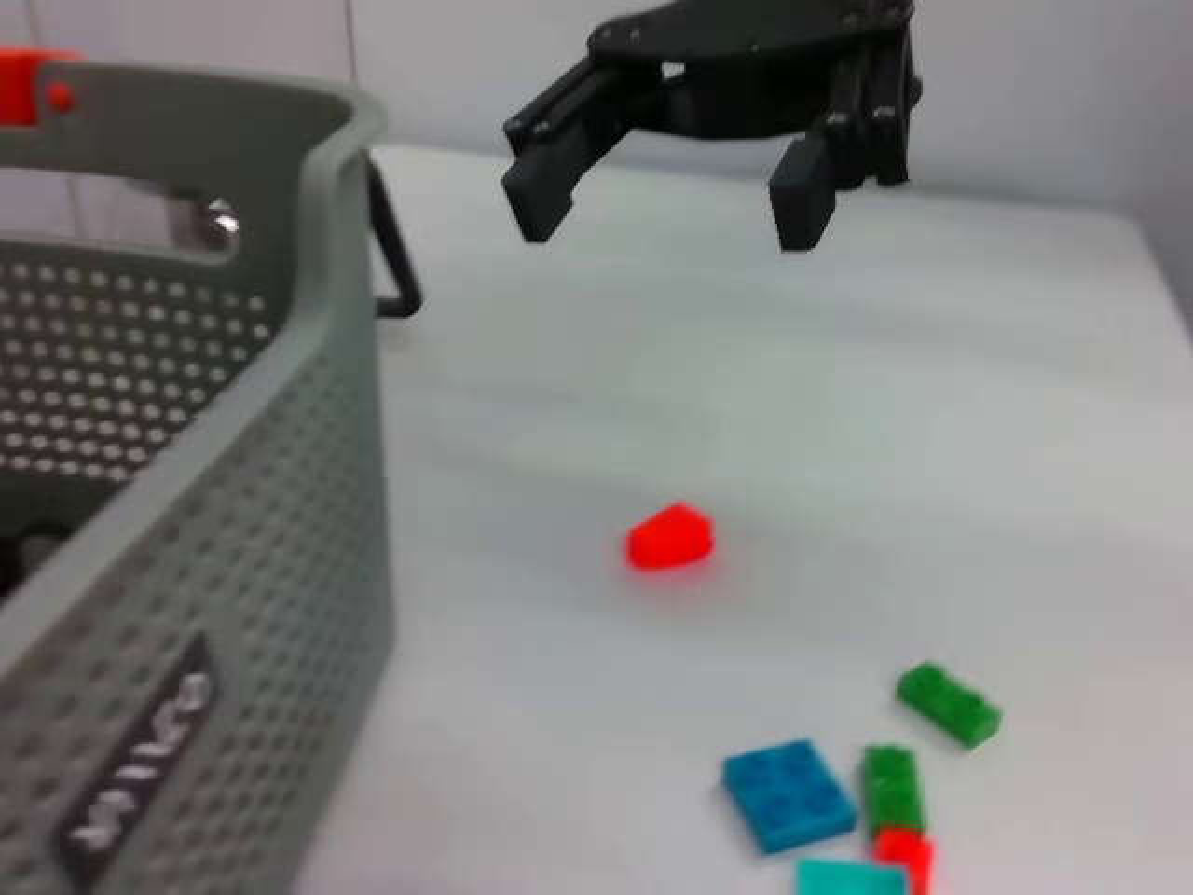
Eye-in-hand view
3.8 centimetres of clearance, enough for the red block at (673, 539)?
[A] No [B] Yes
[B] Yes
Depth estimate for the red block at (673, 539), please.
[A] 45.5 centimetres [B] 68.9 centimetres
[A] 45.5 centimetres
